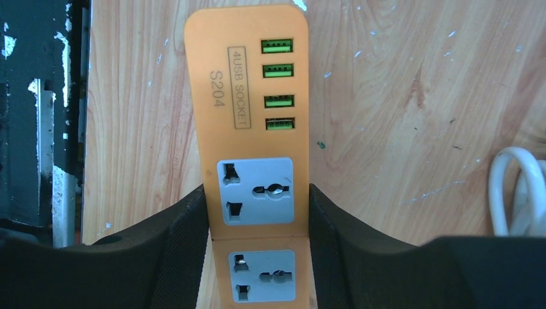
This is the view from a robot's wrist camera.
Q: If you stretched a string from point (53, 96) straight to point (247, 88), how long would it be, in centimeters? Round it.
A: ~15 cm
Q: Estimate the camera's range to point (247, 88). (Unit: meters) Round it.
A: ~0.11 m
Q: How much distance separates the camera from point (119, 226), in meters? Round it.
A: ~0.20 m
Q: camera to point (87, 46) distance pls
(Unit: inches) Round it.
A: ~7 in
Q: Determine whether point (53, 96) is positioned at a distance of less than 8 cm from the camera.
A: Nope
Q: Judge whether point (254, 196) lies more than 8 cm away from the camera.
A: Yep
